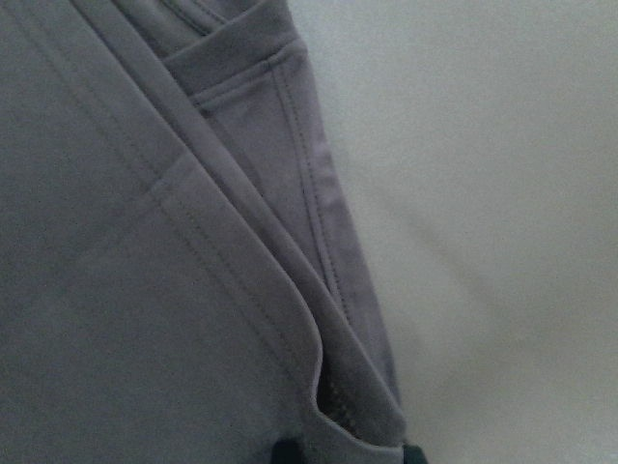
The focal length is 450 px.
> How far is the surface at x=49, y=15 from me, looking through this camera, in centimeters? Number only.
16.4
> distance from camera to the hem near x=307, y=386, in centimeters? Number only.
14.8
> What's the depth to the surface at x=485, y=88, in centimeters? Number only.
16.4
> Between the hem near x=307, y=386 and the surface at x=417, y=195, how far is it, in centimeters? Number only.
7.6
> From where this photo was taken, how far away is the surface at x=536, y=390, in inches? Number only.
6.0
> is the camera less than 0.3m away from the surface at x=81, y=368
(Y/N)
Y
